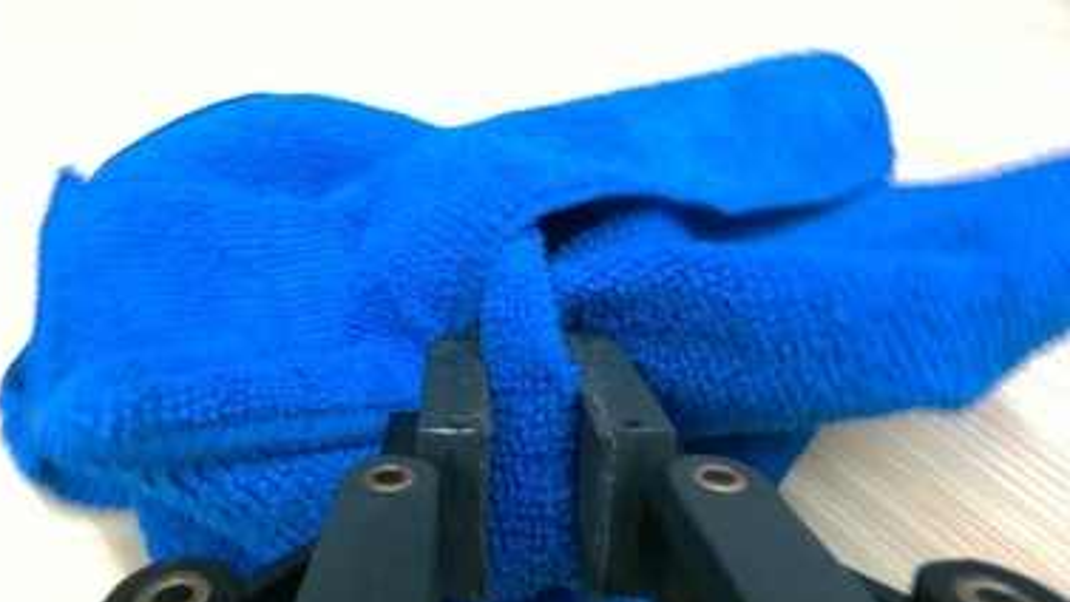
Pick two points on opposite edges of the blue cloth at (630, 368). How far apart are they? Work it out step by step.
Real size ≈ 18.9 cm
Edge pixels: (4, 415), (1052, 337)
Size in the image = √((1052 − 4)² + (415 − 337)²) = 1051 px
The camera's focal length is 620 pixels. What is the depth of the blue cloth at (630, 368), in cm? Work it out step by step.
Depth = focal length × real size ÷ size in the image = 620 × 18.9 ÷ 1051 = 11.1 cm
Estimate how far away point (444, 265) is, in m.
0.10
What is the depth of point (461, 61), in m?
0.19
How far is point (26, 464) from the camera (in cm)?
12.2
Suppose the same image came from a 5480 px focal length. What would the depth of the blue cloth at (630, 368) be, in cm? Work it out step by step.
Depth = focal length × real size ÷ size in the image = 5480 × 18.9 ÷ 1051 = 98.5 cm
